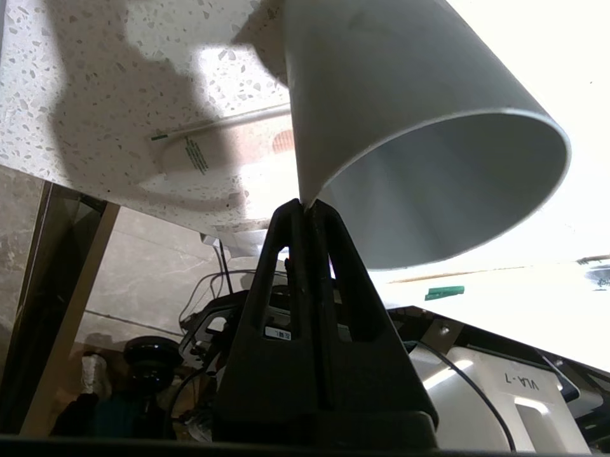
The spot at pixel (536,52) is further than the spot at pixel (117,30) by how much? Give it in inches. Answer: Around 1.3in deeper.
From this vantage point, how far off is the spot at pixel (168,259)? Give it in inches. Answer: Close to 47.6in.
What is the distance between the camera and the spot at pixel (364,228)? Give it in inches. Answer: That's 6.7in.
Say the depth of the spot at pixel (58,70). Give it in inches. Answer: It's 8.0in away.
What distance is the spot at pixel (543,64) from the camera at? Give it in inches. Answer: The depth is 9.2in.
